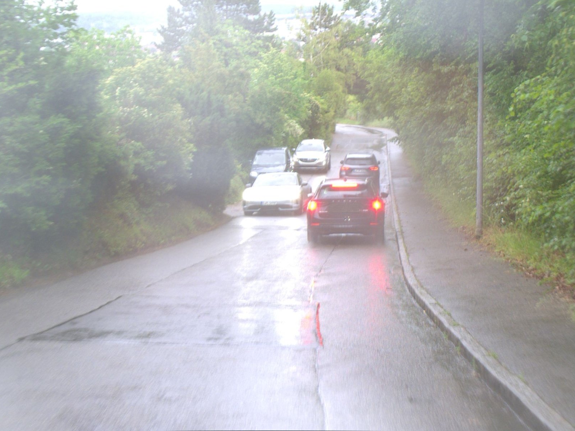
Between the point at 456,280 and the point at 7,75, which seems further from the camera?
the point at 7,75

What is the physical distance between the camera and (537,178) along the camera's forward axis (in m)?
20.5

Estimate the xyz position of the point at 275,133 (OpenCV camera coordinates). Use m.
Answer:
(-0.57, -3.94, 59.46)

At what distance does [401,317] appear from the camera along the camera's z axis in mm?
13475

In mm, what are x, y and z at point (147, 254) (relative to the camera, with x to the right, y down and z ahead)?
(-2440, 682, 21382)

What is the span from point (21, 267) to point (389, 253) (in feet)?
30.8

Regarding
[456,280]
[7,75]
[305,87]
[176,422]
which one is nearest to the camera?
[176,422]

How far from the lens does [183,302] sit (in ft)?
47.2

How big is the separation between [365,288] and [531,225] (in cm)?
731

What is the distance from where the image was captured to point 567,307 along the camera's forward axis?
12.9 m

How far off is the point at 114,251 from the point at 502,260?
6.53 m

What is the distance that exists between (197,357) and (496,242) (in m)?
14.1

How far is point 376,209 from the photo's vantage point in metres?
26.9

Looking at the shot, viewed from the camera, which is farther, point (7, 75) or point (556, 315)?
point (7, 75)

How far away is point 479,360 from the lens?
10103 millimetres

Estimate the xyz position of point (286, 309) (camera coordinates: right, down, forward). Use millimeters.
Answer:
(-15, 1058, 13987)

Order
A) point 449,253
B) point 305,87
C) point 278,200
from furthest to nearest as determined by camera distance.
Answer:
point 305,87, point 278,200, point 449,253

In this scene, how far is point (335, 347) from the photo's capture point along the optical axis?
11.0 meters

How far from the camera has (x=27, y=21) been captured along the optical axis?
18596 mm

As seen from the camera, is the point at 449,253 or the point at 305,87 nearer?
the point at 449,253

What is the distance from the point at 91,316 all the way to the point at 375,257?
10336 mm

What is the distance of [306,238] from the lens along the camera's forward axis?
27545mm

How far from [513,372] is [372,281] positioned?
8920 mm
